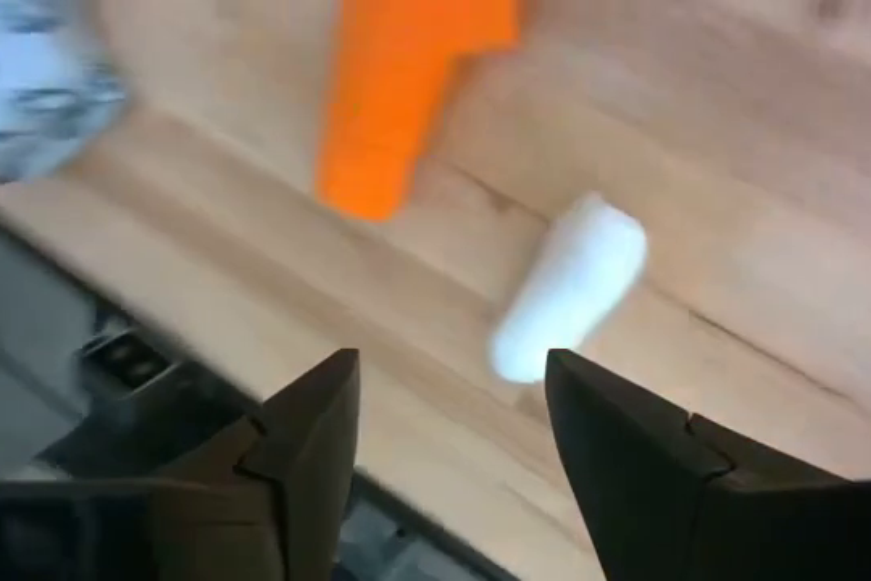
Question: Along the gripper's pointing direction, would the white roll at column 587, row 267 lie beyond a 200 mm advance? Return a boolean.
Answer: False

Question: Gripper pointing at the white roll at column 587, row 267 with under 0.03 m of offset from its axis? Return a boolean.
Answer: False

